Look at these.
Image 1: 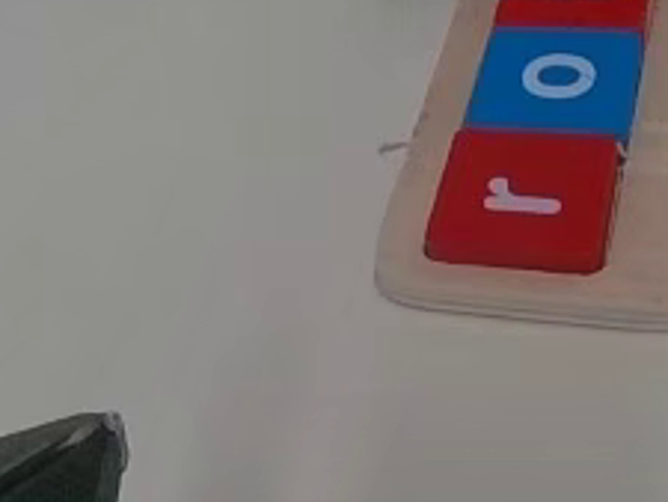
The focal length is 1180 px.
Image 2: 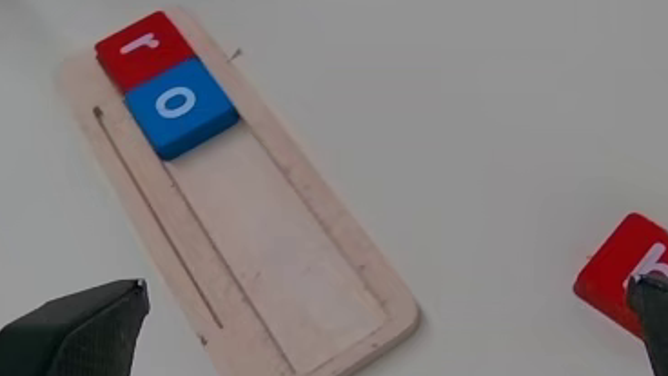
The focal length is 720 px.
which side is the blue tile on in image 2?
left
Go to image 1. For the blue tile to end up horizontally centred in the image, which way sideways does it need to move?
left
